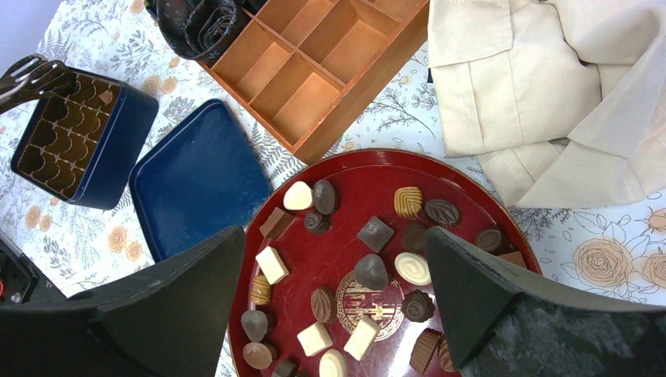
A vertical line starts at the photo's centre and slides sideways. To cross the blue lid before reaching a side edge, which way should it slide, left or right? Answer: left
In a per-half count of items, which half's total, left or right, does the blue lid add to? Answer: left
